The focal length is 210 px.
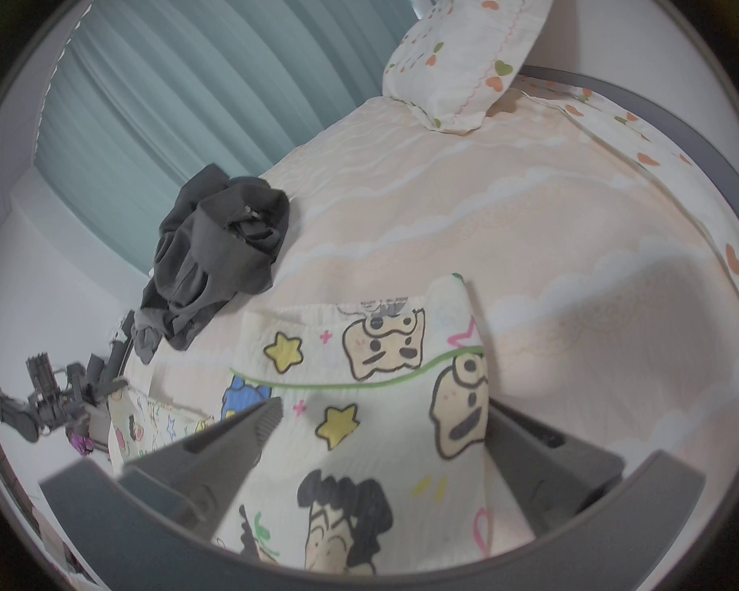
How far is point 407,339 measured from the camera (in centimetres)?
10.0

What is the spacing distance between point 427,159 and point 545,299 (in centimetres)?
17.2

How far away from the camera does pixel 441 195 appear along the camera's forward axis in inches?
5.61

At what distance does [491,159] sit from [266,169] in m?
1.374

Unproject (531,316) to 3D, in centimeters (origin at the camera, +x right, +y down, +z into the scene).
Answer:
(7.2, 0.9, 7.7)

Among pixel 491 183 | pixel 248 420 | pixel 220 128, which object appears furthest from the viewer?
pixel 220 128

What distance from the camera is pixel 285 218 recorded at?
0.793 feet

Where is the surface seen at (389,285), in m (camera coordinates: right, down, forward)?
(0.012, -0.006, 0.124)

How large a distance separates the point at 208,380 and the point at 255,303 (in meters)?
0.094

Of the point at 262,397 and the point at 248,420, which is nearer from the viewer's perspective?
the point at 248,420

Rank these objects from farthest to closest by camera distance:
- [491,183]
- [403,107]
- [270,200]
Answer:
[403,107] > [270,200] > [491,183]

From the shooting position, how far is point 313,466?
0.078m

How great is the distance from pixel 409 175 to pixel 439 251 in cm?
10.4

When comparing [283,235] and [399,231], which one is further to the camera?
[283,235]

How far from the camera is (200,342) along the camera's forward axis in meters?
0.218

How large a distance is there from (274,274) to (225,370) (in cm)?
10.3

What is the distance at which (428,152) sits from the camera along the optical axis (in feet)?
0.613

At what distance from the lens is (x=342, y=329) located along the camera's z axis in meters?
0.117

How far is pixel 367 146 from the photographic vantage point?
10.86 inches

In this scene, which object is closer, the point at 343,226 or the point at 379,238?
the point at 379,238

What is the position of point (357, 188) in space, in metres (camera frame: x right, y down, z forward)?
(-0.012, -0.115, 0.208)

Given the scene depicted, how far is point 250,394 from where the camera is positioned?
0.097 m

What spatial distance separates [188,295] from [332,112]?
3.935 feet
